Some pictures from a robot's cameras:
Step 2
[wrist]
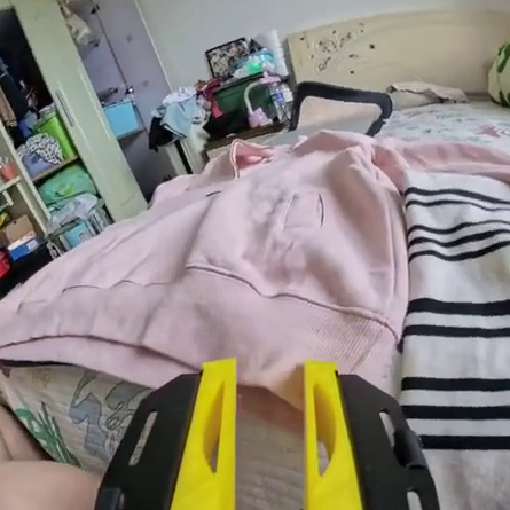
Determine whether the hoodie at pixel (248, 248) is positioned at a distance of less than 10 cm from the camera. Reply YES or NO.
NO
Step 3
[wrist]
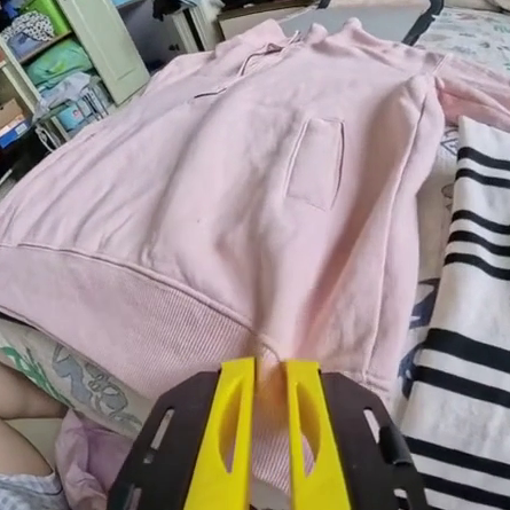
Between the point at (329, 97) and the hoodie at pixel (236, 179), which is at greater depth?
The more distant is the point at (329, 97).
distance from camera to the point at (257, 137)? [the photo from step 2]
Roughly 216.6 cm from the viewpoint.
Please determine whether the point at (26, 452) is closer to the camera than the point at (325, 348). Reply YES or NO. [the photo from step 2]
NO
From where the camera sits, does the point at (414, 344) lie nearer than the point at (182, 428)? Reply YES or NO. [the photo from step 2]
NO
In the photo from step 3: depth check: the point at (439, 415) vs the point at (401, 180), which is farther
The point at (401, 180), it's more distant.
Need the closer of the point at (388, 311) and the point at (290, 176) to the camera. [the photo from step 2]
The nearer one is the point at (388, 311).
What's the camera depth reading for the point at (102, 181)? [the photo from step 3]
The point at (102, 181) sits about 38.9 cm away.
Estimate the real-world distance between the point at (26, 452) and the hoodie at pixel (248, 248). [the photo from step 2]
I get 52.7 cm.
